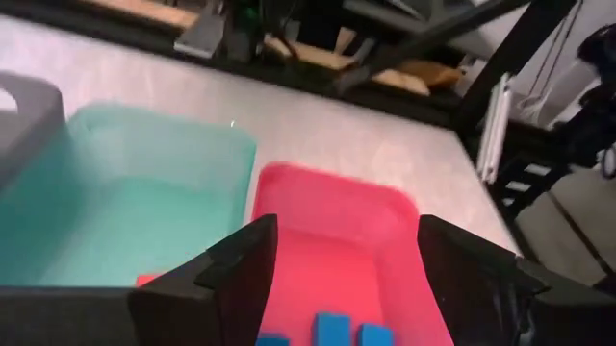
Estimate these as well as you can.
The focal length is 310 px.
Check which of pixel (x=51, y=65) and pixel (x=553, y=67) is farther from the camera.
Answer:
pixel (x=553, y=67)
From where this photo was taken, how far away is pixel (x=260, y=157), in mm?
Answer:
about 330 mm
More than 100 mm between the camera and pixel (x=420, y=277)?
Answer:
yes
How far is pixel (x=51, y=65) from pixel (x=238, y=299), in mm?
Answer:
about 404 mm
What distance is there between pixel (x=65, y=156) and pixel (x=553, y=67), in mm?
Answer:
about 3404 mm
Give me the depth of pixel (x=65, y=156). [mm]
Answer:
about 207 mm
